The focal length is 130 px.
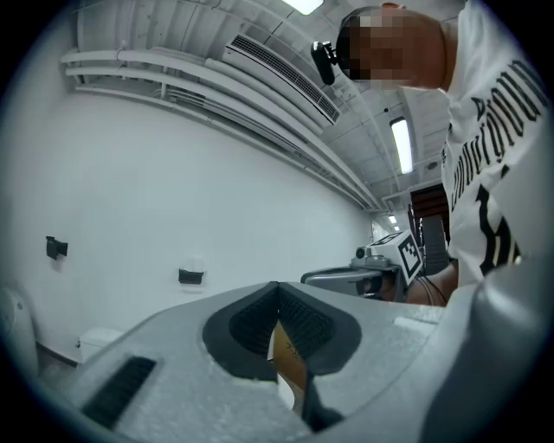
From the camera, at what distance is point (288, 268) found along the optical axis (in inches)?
54.33

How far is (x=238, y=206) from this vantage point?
3.831ft

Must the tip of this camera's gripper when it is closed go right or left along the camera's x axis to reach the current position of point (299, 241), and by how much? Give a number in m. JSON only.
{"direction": "right", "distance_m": 0.267}

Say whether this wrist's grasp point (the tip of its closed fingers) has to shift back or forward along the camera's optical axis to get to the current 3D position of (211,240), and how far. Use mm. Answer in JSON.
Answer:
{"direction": "forward", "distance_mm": 858}

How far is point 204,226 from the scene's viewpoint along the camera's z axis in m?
0.954

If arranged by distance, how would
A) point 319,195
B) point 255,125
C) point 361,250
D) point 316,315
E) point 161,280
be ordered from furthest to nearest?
point 319,195
point 255,125
point 161,280
point 361,250
point 316,315

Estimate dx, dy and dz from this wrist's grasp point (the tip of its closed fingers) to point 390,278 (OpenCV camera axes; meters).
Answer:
(0.167, 0.037, 0.044)

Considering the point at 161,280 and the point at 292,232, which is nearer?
the point at 161,280

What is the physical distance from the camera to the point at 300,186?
1.776 m

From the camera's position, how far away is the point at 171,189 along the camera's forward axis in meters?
0.836

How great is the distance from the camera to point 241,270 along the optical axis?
3.490 ft

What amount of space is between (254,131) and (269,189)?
2.590ft

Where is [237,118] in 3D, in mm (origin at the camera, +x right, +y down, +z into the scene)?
(-419, -1078, 1142)

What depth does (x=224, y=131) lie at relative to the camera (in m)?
1.199

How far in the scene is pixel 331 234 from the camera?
6.632 ft

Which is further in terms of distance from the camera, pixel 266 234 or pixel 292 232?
pixel 292 232

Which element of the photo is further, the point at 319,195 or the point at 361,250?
the point at 319,195

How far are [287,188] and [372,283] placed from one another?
60.58 inches

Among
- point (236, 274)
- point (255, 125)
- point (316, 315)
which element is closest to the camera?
point (316, 315)

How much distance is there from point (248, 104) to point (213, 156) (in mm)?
615

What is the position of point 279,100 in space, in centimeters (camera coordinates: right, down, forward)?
(1.7, -112.8, 97.9)

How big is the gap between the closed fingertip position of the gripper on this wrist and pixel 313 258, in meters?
1.686

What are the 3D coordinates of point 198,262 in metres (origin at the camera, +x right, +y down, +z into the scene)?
(-0.584, 0.318, 0.861)

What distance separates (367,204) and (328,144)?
2171 mm

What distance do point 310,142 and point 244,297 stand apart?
1693mm

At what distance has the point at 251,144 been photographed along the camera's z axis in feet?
4.547

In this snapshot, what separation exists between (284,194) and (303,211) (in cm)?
36.2
